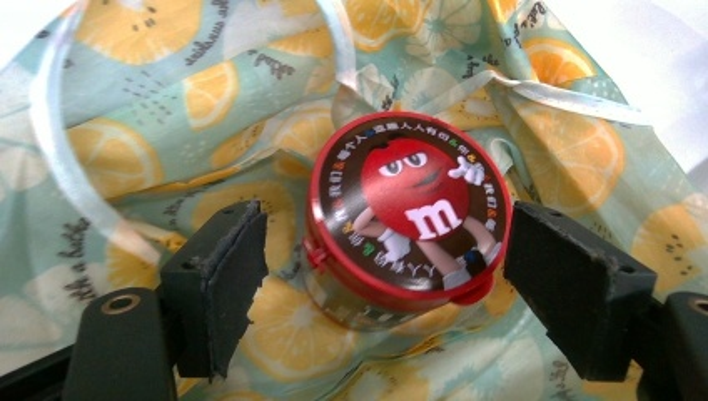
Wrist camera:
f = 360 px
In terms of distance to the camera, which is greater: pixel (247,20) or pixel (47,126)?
Pixel (247,20)
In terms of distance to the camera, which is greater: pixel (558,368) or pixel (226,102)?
Pixel (558,368)
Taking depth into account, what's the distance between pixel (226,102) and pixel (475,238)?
~90 mm
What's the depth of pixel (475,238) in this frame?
~103 mm
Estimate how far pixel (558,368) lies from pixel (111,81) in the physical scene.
~194 mm
